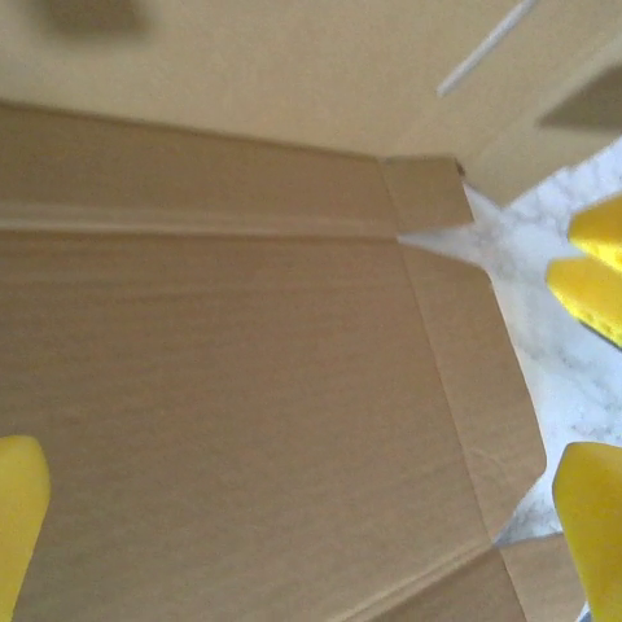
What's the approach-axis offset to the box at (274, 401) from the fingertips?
Approx. 8.8 centimetres
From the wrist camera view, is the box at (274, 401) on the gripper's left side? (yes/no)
Yes
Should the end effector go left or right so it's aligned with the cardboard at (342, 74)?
Right
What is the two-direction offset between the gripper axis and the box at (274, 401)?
Left by 1.1 centimetres, down by 5.8 centimetres
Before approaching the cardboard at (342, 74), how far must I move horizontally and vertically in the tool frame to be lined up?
Right by 1.6 centimetres, up by 5.3 centimetres
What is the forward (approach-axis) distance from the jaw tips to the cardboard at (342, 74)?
Approx. 17.1 centimetres
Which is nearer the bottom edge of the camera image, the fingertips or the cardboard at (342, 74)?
The fingertips
